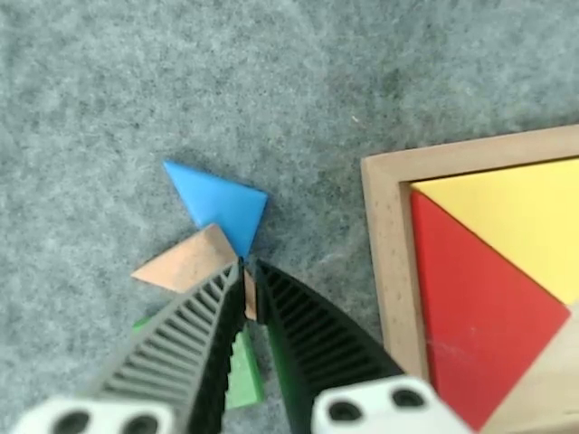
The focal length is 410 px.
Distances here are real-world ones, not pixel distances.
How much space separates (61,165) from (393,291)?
0.387 ft

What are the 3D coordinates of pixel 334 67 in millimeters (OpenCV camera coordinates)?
(16, -51, 137)

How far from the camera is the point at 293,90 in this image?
13.7 centimetres

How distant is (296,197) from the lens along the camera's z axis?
0.14 metres

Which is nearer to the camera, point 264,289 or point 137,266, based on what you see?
point 264,289

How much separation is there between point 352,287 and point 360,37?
3.33 inches

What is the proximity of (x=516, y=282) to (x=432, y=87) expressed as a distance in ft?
0.23

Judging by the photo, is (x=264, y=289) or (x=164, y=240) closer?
(x=264, y=289)

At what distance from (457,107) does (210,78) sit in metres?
0.08

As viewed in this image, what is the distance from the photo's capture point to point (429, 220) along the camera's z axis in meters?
0.13

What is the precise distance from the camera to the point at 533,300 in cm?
13.5

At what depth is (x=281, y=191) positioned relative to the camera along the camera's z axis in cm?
14.0

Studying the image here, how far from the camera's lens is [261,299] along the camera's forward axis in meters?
0.11

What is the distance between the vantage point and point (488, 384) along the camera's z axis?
13.9 cm

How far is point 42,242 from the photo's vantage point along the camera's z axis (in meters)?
0.14

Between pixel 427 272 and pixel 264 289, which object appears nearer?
pixel 264 289

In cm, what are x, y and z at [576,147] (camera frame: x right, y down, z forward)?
(9.3, -2.3, 13.2)

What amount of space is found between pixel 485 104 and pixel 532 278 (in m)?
0.06

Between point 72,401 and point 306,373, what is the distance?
0.138ft

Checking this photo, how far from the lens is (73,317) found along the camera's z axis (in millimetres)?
141

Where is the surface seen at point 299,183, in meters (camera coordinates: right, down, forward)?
(0.004, -0.012, 0.140)
